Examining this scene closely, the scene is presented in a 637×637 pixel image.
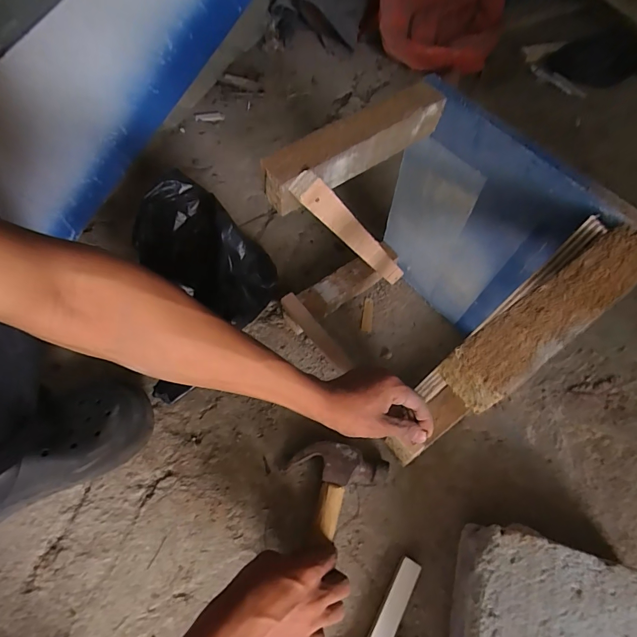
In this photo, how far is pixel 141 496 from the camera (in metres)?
0.476

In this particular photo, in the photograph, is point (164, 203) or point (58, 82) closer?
point (164, 203)

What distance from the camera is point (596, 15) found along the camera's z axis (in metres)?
1.022

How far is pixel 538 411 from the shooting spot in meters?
0.527

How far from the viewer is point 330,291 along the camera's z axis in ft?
1.886

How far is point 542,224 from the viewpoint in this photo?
0.372m

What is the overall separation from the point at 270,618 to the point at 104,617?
21.9 cm

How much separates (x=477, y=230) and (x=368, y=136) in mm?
181

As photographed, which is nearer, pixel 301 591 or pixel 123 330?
pixel 123 330

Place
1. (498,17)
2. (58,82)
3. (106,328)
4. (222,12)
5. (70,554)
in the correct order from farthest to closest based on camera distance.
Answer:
(498,17)
(222,12)
(58,82)
(70,554)
(106,328)

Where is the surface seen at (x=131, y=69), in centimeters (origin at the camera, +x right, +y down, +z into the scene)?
(-32.6, -43.6, 67.5)

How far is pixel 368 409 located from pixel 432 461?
16.2 cm

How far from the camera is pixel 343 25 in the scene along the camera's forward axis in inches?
39.65

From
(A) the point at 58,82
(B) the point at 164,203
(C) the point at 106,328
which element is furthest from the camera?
(A) the point at 58,82

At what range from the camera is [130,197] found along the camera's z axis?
66.9 centimetres

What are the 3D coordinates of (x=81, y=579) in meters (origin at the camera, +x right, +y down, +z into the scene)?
(-0.267, 0.294, 0.435)

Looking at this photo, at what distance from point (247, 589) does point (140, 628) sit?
0.173 m

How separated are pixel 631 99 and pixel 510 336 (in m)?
0.988

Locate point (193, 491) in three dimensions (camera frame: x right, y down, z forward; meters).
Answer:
(-0.155, 0.214, 0.479)

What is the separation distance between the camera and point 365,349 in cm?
56.8

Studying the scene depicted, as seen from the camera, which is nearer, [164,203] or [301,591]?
[301,591]

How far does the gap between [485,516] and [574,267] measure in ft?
1.072

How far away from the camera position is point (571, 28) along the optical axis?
1.021 meters
